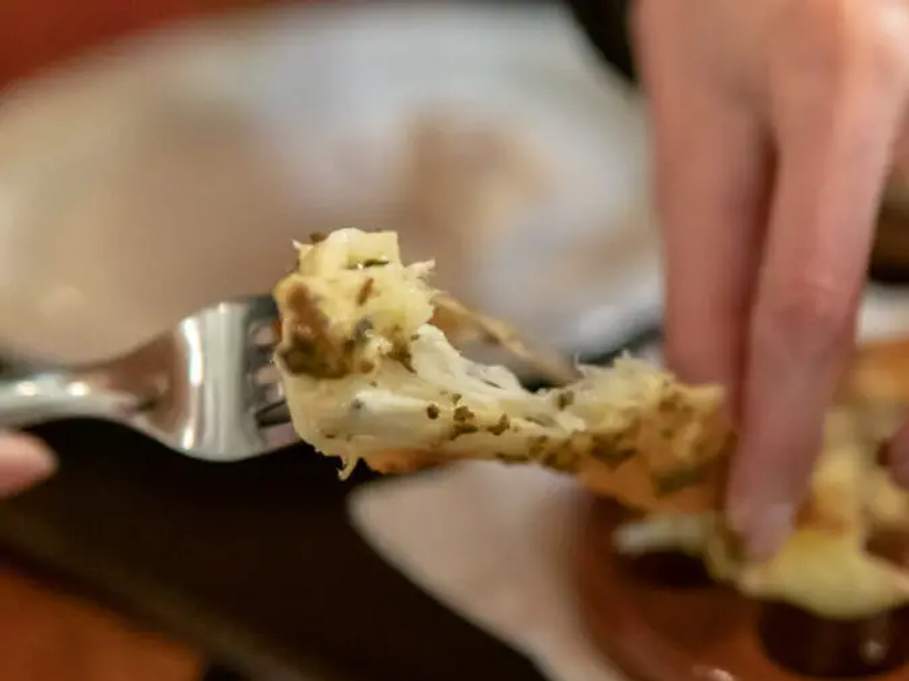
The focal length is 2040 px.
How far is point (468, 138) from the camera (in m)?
0.629
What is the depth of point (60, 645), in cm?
46.3
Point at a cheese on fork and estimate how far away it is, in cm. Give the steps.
Pixel: (472, 407)
Endpoints: (282, 317), (722, 469)
Span in pixels = sqrt((722 - 282)**2 + (469 - 317)**2) = 466 px
Physical span ~ 8.4 cm
Distance from the camera = focal length * physical span / span in pixels = 2040 * 8.4 / 466 = 36.8 cm
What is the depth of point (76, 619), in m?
0.470
